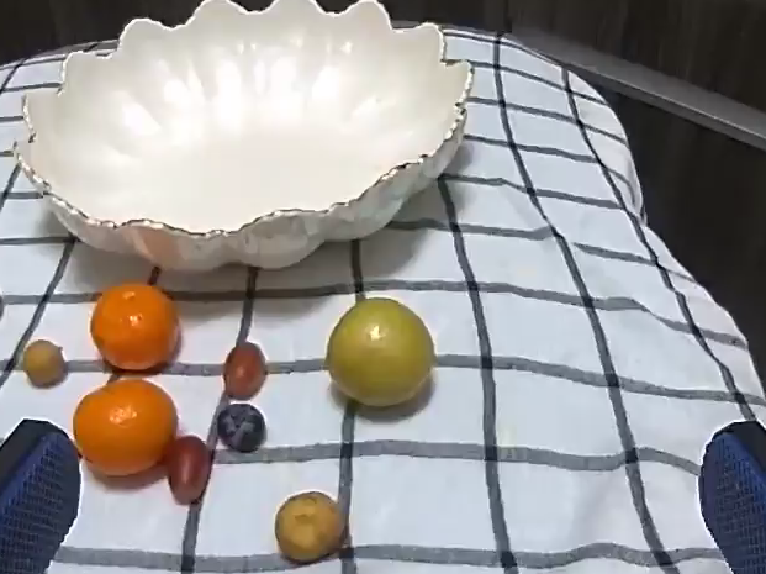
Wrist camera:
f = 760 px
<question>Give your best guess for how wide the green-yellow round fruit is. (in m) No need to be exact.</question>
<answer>0.05 metres</answer>
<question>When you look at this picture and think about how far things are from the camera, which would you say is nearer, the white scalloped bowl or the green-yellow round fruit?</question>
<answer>The green-yellow round fruit</answer>
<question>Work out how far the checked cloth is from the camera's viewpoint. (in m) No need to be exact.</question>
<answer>0.31 metres</answer>
